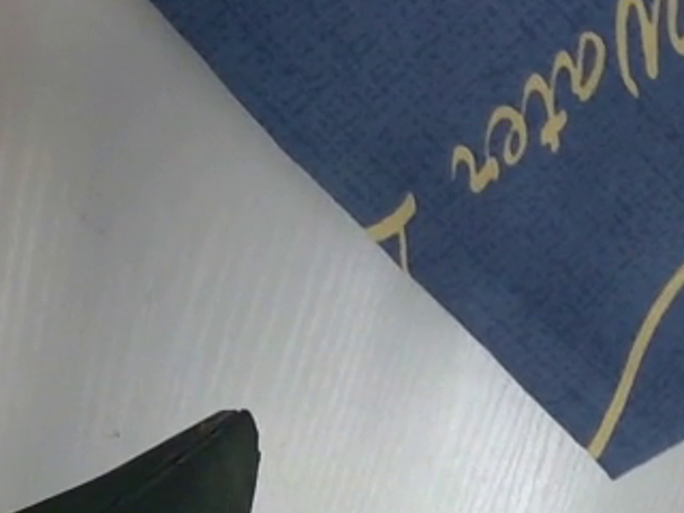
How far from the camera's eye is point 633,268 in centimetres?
24.5

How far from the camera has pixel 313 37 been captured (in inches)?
8.88

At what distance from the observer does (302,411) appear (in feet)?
0.804

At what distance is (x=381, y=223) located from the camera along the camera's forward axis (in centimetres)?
23.6

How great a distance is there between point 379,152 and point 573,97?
5.7cm

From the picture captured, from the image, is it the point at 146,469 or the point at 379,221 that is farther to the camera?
the point at 379,221

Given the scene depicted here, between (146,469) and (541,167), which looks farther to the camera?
(541,167)

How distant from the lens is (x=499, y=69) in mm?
231

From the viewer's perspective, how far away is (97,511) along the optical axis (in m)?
0.101

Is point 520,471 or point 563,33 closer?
point 563,33

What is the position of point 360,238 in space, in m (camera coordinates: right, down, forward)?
(0.006, -0.005, 0.237)

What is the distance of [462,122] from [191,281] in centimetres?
8.6

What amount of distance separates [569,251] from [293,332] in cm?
8.4

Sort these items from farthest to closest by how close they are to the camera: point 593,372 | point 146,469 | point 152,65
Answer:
point 593,372, point 152,65, point 146,469

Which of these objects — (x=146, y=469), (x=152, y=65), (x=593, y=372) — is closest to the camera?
(x=146, y=469)

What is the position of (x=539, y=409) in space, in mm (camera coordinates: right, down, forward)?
(61, 47, 251)

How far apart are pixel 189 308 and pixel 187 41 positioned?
7.0 cm

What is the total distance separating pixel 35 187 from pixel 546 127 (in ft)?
0.448

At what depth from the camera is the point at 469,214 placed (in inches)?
9.37

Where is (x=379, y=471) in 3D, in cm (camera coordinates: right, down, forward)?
(1.1, 6.5, 25.1)

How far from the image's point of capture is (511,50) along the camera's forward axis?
23.0cm

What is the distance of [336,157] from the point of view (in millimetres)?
232

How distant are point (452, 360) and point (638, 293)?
0.200 ft
